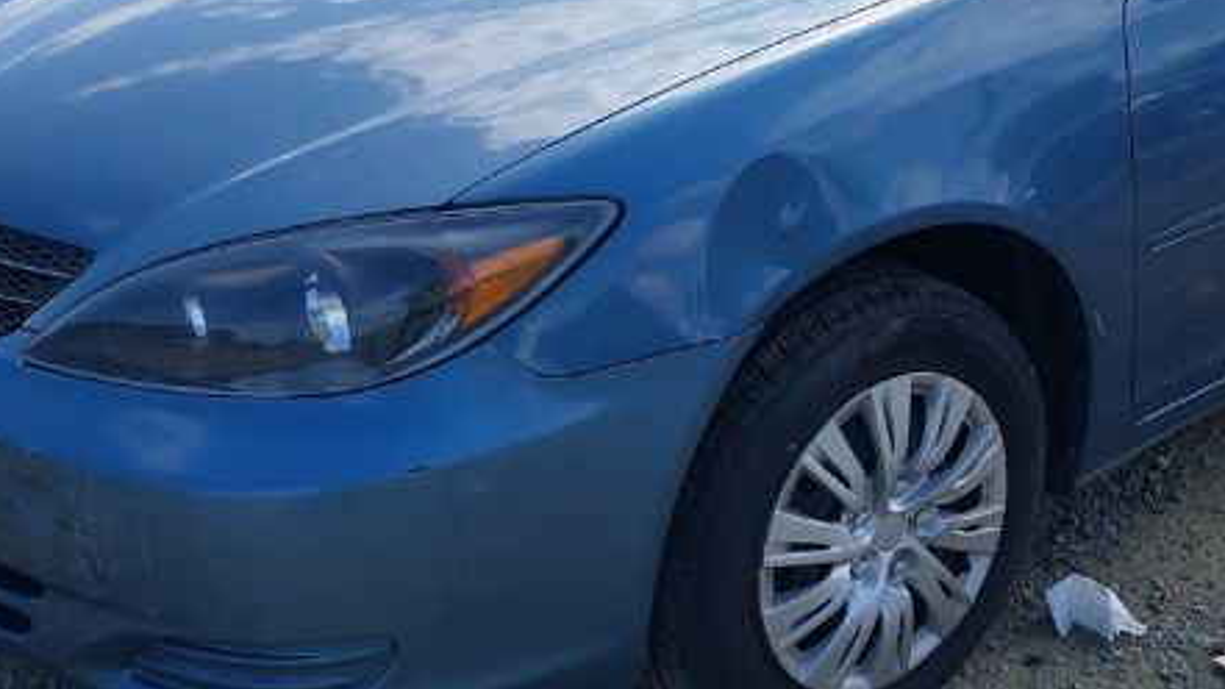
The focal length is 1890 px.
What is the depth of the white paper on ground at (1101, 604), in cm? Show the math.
Opposite edges: (1048, 613), (1145, 625)
True size: about 16.8 cm
Size in the image = sqrt((1145 - 1048)^2 + (625 - 613)^2) = 98 px
Depth = focal length * true size / size in the image = 1890 * 16.8 / 98 = 324.0 cm
